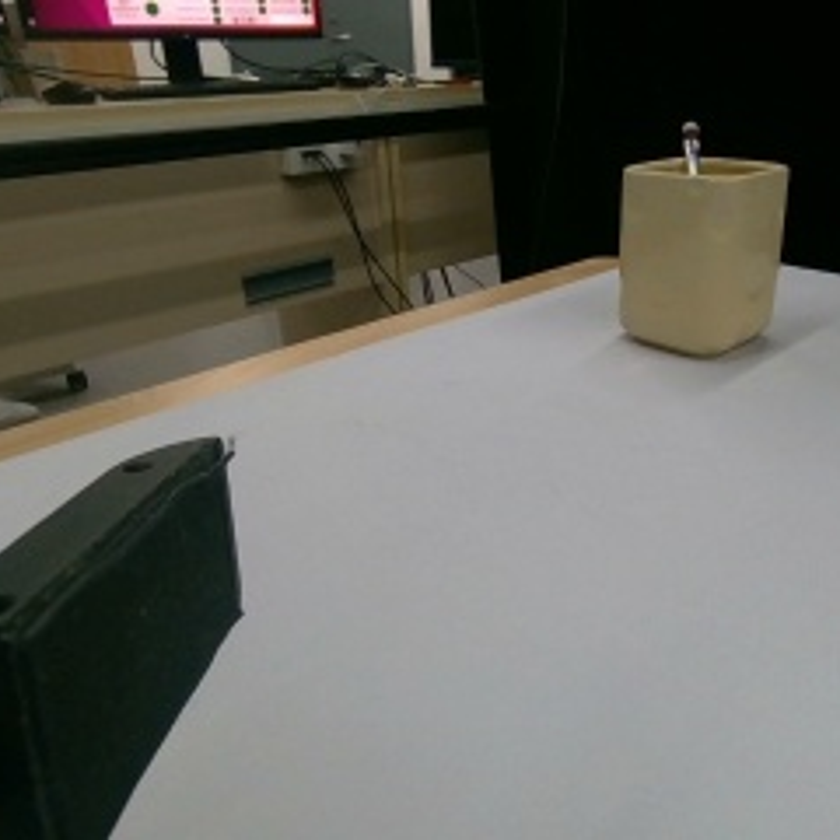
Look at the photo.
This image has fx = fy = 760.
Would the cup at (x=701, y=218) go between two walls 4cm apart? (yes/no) No
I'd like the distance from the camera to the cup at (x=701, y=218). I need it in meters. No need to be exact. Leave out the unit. 0.43
